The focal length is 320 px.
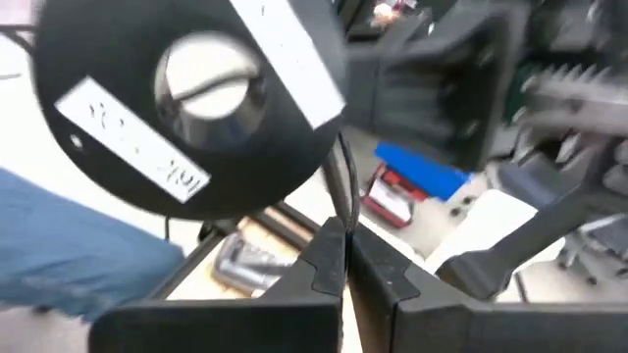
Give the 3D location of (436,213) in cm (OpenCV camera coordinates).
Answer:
(92.4, 27.0, 242.9)

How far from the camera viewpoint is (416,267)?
7.1 cm

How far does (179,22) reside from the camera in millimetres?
60

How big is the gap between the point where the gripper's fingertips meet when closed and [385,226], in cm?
196.9

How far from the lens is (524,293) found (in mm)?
2243

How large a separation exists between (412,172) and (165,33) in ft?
6.340

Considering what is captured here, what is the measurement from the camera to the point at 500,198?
1.631 metres

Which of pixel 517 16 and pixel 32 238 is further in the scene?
pixel 32 238

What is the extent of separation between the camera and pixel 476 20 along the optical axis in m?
0.103

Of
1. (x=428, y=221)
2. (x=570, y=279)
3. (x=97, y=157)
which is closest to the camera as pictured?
(x=97, y=157)

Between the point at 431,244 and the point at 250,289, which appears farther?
the point at 431,244

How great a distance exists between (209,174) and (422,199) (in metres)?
2.044

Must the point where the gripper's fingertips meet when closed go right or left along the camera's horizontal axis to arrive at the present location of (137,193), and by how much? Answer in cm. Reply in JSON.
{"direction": "left", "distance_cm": 5.3}

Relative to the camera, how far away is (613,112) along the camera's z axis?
0.091 m

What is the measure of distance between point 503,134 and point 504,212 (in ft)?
5.405

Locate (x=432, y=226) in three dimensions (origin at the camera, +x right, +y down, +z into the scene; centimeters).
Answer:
(83.7, 34.5, 227.6)

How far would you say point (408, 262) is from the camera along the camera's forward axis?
0.074 meters

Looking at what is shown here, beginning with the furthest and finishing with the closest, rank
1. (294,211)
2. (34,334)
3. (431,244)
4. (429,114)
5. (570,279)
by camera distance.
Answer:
(570,279), (431,244), (34,334), (294,211), (429,114)

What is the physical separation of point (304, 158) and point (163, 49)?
0.039 m

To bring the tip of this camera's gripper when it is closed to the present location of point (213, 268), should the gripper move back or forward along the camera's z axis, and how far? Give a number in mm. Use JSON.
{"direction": "forward", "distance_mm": 309}

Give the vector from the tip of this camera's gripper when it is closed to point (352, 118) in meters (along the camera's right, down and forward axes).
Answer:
(0.002, -0.040, 0.002)

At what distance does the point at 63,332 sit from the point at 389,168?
1723 millimetres

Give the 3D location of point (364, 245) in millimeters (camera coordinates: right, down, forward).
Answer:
(13, 18, 84)

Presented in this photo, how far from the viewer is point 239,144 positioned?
0.075 meters

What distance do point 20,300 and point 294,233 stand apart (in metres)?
0.409

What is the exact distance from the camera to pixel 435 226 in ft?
7.537

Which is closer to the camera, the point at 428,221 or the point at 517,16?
the point at 517,16
